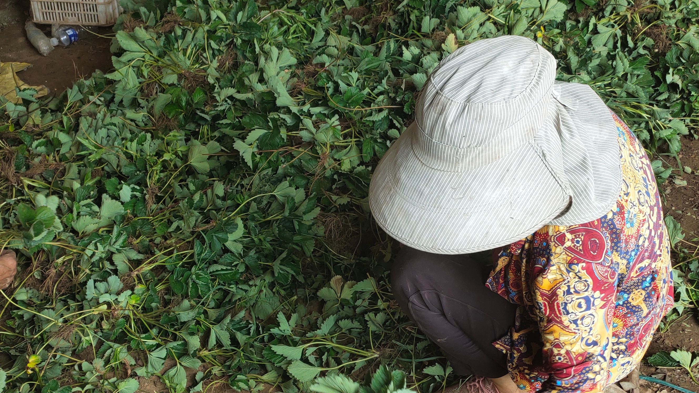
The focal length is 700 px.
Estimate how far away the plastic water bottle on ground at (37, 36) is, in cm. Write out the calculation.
Endpoints: (25, 22), (52, 52)
Physical span ≈ 21.4 cm
Span in pixels = √((52 − 25)² + (52 − 22)²) = 40 px
Depth = focal length × physical span ÷ span in pixels = 700 × 21.4 ÷ 40 = 374.5 cm
